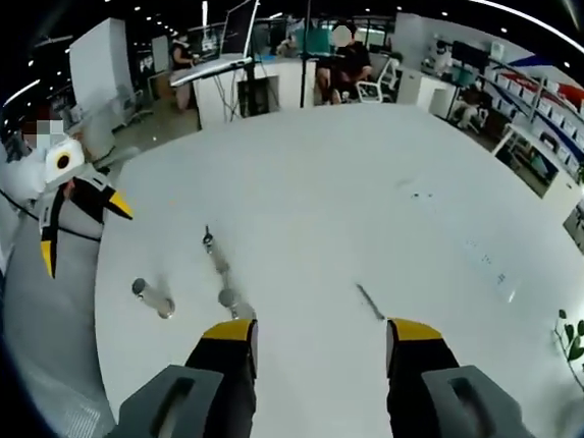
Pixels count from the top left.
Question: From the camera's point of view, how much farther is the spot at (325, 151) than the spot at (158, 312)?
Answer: Around 0.234 m.

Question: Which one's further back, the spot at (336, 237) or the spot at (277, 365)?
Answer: The spot at (336, 237).

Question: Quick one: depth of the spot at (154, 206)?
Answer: Around 0.344 m.

